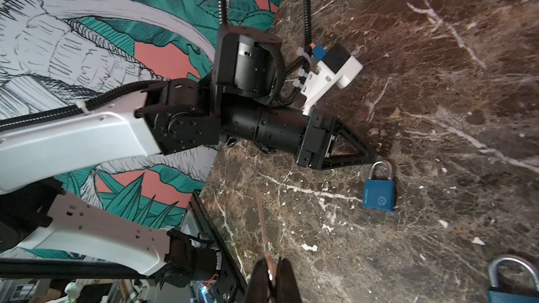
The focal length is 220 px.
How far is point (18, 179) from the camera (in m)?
0.22
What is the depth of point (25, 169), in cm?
22.0
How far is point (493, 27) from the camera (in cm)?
24.9
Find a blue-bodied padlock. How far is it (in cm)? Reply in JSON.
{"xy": [378, 198], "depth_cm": 27.2}
